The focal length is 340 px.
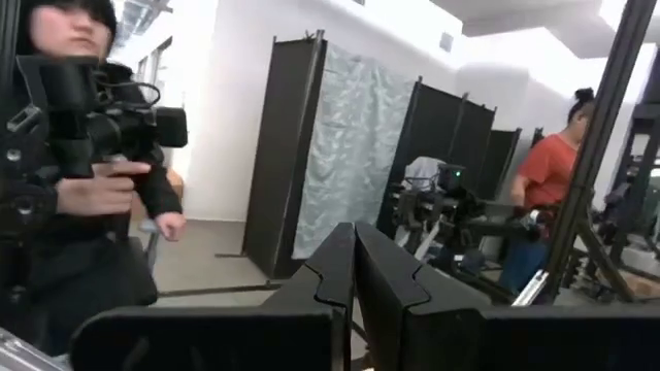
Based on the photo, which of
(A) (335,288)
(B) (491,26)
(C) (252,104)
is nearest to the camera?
(A) (335,288)

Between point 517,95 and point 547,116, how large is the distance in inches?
13.37

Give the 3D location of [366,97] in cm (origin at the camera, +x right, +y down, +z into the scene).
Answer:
(26.3, -59.1, 232.5)

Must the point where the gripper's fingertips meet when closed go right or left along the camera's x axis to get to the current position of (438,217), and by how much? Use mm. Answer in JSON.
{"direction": "right", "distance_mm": 242}

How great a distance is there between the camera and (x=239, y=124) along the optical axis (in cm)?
301.0

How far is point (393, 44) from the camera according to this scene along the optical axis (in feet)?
11.23

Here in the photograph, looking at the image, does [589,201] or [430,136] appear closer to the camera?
[589,201]

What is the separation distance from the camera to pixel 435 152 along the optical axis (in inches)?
103.71

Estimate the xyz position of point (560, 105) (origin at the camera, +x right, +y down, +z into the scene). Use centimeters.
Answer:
(215.1, -71.4, 307.6)

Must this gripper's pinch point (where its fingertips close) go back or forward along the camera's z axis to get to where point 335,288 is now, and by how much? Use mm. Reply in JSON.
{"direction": "back", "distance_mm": 45}

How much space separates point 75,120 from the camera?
1.242 feet

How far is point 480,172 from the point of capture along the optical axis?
2.89 metres

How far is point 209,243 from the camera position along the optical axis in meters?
2.69

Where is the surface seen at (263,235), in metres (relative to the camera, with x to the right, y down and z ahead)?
(-0.466, 0.378, 2.401)

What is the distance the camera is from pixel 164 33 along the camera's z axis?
3529 millimetres

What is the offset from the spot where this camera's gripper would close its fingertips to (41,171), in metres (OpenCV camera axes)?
(-0.350, -0.031, 0.283)

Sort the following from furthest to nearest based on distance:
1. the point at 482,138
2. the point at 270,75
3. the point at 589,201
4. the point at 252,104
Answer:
the point at 252,104 > the point at 482,138 > the point at 270,75 > the point at 589,201

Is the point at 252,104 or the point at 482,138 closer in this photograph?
the point at 482,138

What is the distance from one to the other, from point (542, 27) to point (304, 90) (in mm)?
2614

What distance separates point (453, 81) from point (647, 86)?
1.70 metres

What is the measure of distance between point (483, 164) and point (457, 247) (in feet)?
7.53

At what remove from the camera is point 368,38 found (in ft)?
10.83

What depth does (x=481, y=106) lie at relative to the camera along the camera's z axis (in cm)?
271.4

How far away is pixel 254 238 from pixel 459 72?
284.5cm

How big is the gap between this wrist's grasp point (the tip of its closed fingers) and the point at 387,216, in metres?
2.56

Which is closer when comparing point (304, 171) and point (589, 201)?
point (589, 201)
